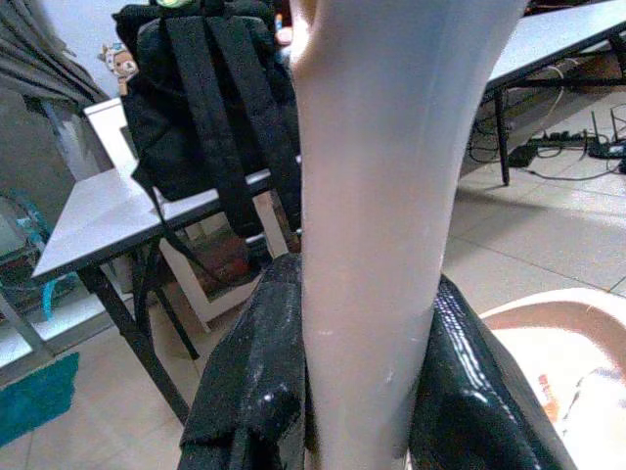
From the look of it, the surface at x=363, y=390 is 6.2 centimeters from the camera.
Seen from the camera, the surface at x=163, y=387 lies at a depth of 69.2 centimeters.
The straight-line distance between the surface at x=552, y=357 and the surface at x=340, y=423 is 51.6 centimeters.
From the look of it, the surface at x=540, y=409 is 5.5 centimeters from the camera.
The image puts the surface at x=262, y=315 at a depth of 6.4 centimeters.
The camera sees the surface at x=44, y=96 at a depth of 119.7 centimeters.
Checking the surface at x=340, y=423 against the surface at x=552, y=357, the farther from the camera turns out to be the surface at x=552, y=357.
